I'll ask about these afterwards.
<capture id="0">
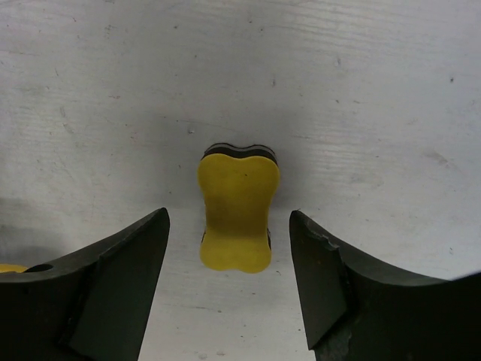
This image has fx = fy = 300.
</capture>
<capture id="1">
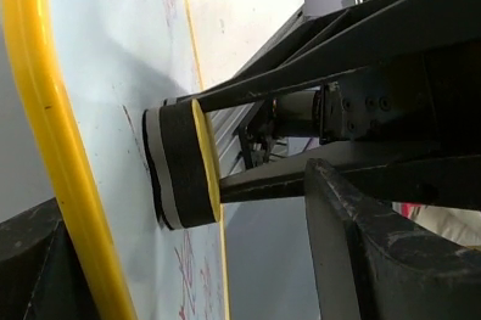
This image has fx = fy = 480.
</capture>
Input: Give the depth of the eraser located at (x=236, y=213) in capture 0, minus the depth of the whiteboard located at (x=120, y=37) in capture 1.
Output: 0.023 m
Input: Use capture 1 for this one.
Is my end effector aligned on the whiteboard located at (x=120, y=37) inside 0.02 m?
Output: No
